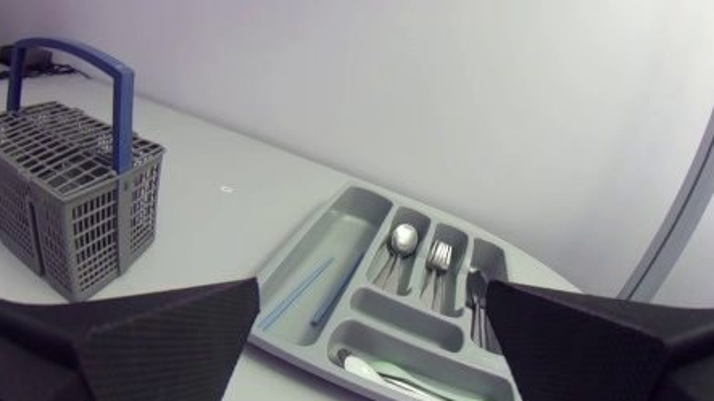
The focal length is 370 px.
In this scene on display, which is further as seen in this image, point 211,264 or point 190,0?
point 190,0

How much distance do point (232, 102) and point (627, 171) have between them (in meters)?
0.950

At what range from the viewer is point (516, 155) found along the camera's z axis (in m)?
0.737

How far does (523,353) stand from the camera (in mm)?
77

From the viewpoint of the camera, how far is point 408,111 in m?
0.745

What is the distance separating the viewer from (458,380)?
32.5 cm

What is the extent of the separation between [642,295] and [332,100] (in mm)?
765

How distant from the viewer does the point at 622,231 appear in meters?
0.747

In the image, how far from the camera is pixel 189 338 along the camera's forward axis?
0.064 m

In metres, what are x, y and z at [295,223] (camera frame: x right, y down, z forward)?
(-0.092, 0.034, 0.543)

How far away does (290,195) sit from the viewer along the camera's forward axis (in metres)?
0.619

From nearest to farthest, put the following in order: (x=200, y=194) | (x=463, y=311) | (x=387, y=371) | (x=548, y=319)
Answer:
1. (x=548, y=319)
2. (x=387, y=371)
3. (x=463, y=311)
4. (x=200, y=194)

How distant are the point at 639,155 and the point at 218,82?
1.014 metres

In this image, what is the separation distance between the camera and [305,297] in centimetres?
40.2

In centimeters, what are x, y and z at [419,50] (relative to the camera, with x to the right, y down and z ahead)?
(12.6, -30.5, 69.5)

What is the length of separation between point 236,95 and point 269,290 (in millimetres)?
574

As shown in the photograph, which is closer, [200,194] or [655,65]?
[200,194]

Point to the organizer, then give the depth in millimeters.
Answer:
(358,198), 597 millimeters
